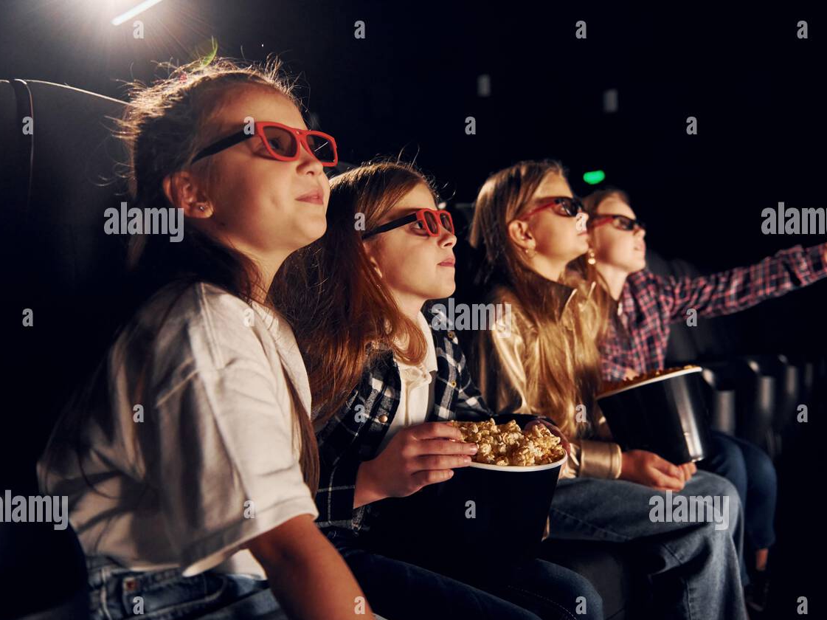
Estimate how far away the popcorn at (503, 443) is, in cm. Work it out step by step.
Opposite edges: (464, 441), (564, 443)
Actual size ≈ 10.6 cm
Size in pixels = sqrt((564 - 464)^2 + (443 - 441)^2) = 100 px
Focal length ≈ 740 px
Depth = focal length * actual size / size in pixels = 740 * 10.6 / 100 = 78.4 cm
